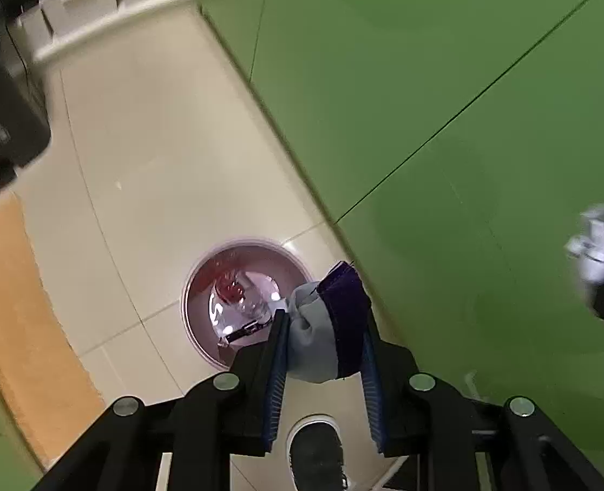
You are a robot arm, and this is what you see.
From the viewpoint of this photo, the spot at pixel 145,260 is 65.4 centimetres away.
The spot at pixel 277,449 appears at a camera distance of 62.6 centimetres.
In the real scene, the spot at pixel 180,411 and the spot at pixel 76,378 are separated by 72.9 centimetres, point to point.
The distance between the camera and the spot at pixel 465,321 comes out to 44.5 centimetres.
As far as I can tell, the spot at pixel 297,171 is 76.4 centimetres from the camera.
